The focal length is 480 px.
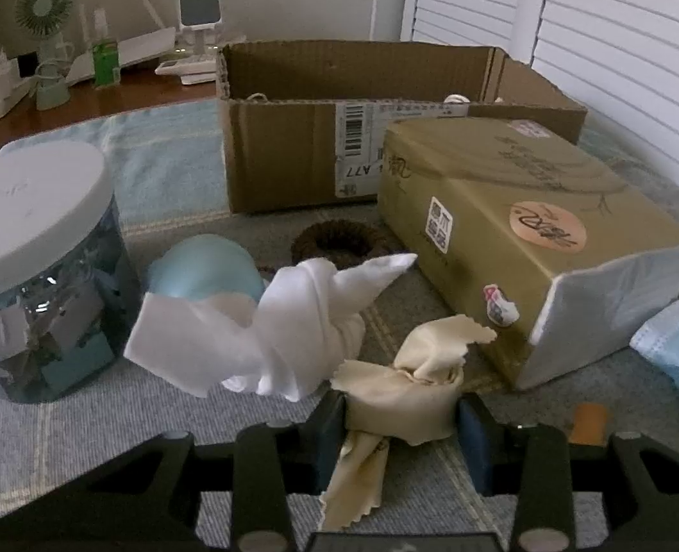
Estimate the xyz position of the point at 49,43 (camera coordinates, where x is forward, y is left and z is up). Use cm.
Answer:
(57.4, 46.0, 35.5)

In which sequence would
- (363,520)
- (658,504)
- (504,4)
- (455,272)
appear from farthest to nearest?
(504,4), (455,272), (363,520), (658,504)

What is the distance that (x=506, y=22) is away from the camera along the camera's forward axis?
22.87 inches

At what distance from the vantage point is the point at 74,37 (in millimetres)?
741

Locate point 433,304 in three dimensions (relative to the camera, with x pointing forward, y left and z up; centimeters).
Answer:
(21.1, -4.2, -1.3)

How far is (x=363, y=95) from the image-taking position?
0.361 metres

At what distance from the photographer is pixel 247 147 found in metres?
0.237

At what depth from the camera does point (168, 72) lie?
2.134 ft

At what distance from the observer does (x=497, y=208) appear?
0.542ft

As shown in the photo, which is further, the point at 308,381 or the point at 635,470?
the point at 308,381

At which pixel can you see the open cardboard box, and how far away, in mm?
(358, 122), 240 mm

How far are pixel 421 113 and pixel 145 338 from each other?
0.187m

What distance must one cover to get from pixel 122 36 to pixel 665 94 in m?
0.902

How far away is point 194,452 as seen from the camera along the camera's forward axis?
0.094 metres

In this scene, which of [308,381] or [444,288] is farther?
[444,288]

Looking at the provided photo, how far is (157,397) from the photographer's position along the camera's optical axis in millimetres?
173

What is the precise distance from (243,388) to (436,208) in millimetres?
108

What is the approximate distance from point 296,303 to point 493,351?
0.258ft
